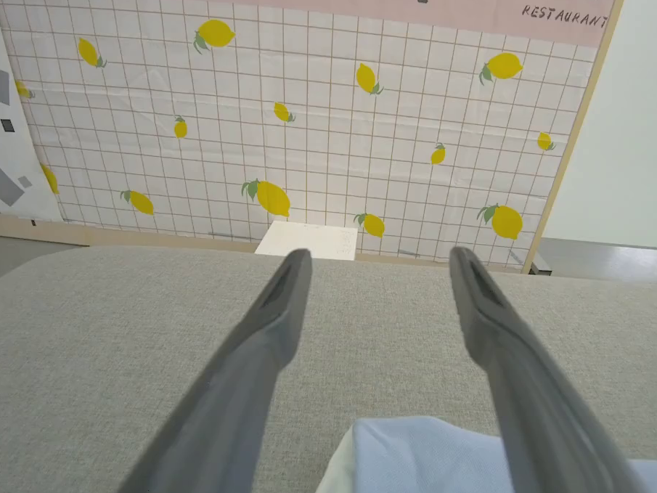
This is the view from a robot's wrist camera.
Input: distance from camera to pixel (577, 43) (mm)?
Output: Approximately 646 millimeters.
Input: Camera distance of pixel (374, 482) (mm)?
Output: It's roughly 189 millimeters from the lens.
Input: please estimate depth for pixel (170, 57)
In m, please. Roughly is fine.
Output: Estimated at 0.76 meters.
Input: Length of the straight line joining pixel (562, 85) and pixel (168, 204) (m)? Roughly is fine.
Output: Close to 0.98 meters.
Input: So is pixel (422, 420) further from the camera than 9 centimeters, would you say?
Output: Yes.
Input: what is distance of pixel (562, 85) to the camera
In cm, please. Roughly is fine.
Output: Roughly 69 centimeters.
